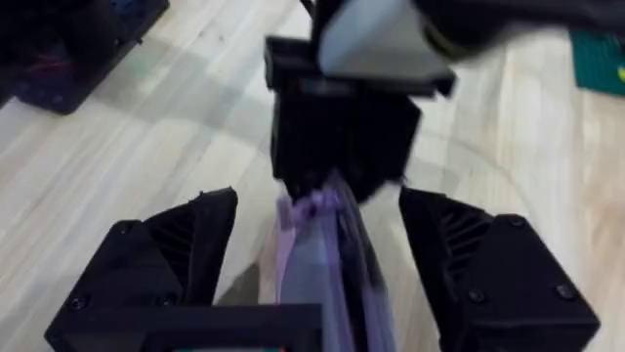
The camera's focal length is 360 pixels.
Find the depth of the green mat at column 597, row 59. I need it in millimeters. about 438 mm
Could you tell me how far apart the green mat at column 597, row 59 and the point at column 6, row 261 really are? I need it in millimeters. about 656 mm
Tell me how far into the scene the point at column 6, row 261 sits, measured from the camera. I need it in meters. about 0.299 m
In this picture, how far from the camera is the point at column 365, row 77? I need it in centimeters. about 18.2 cm
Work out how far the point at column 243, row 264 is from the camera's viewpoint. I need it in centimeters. about 30.3 cm
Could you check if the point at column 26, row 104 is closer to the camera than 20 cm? nope
